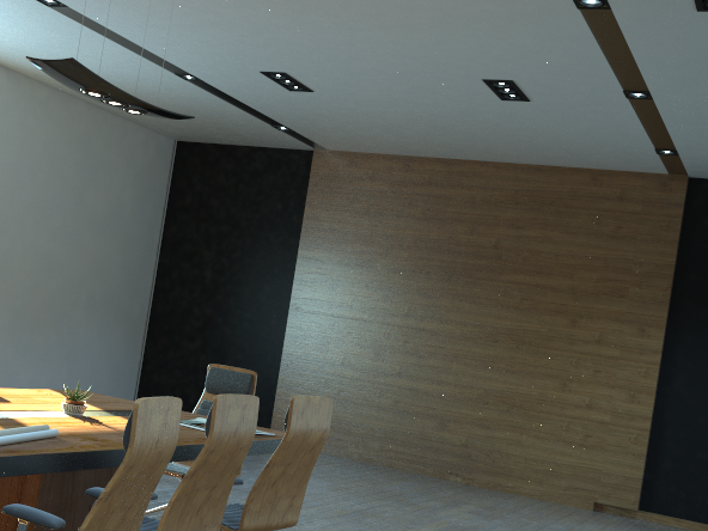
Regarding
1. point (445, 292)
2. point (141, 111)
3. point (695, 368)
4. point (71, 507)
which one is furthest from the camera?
point (445, 292)

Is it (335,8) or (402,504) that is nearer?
(335,8)

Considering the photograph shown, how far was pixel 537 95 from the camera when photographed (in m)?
9.15

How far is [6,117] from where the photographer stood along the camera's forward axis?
11.2 meters

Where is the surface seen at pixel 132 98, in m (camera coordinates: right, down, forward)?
(-1.20, -0.90, 5.68)

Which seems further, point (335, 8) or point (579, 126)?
point (579, 126)

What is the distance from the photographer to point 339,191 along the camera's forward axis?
43.1 feet

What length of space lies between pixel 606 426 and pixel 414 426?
7.15 feet

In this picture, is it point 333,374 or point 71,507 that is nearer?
point 71,507

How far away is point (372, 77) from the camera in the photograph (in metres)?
9.32

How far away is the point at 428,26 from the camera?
7.66m

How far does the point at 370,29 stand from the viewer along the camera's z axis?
26.0ft

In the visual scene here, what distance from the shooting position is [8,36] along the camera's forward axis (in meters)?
9.69

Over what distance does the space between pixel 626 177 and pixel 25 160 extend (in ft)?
21.6

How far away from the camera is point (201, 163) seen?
46.1 ft

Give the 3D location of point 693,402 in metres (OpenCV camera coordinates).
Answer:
(3.57, 1.45, 11.43)

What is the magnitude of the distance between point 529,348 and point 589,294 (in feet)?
2.89

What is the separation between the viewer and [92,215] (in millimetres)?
12751

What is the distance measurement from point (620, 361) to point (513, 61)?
15.1ft

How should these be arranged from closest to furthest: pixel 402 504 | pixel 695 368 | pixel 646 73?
pixel 646 73 → pixel 402 504 → pixel 695 368

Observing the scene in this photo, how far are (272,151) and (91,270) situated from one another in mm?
2784

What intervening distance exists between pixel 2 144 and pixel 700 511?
8324mm

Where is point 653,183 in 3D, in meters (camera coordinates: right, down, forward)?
(3.22, -0.88, 11.77)
